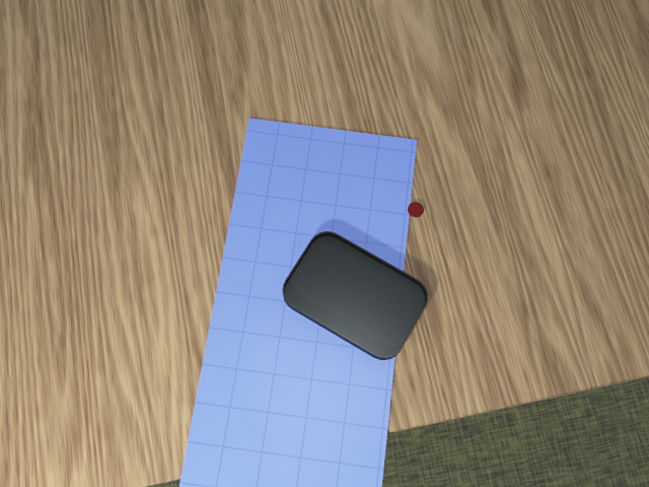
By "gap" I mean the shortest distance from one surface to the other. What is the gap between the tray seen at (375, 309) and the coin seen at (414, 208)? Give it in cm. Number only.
7.9
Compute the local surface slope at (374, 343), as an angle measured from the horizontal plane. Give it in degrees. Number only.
0
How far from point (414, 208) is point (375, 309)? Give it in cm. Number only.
15.2
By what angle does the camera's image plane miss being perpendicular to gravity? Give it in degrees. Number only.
19
